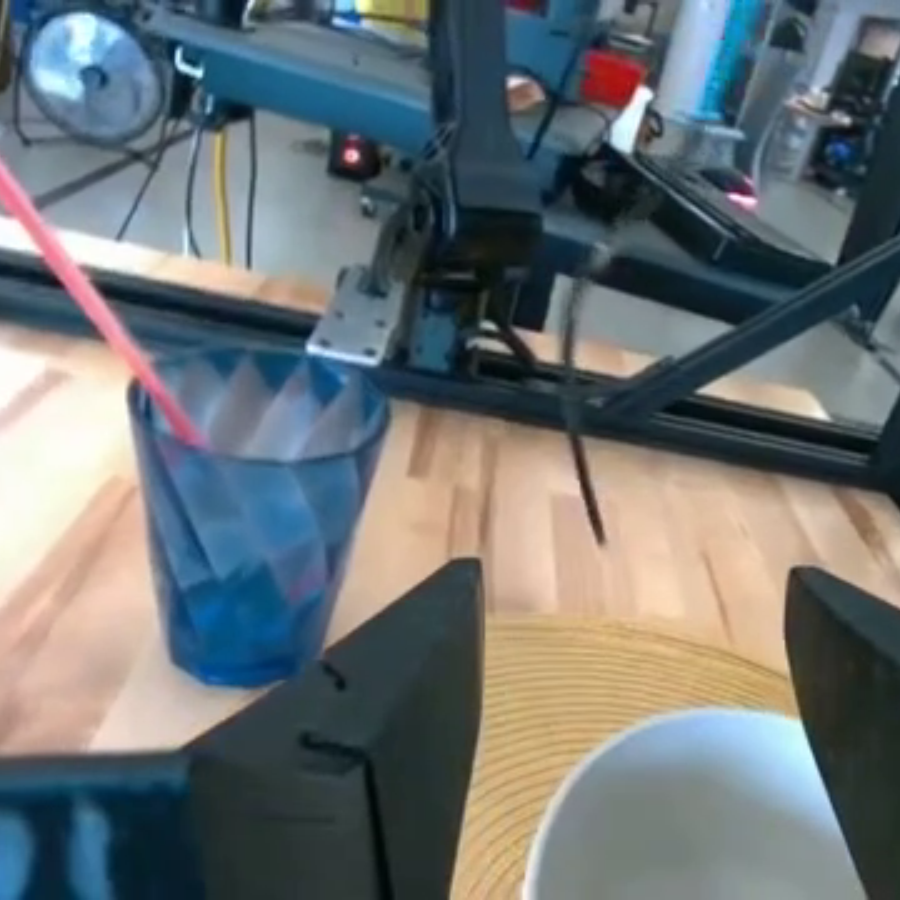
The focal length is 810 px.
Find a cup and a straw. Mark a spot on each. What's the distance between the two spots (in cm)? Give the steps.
Cup: pixel (256, 496), depth ≈ 26.7 cm
Straw: pixel (73, 276), depth ≈ 25.1 cm
Difference across the image ≈ 8.7 cm
Depth difference = 26.7 - 25.1 = 1.6 cm
Distance = √(difference across the image² + depth difference²) = √(8.7² + 1.6²) = 8.8 cm
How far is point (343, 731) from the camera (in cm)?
6.2
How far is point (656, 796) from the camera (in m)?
0.268
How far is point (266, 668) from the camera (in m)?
0.318
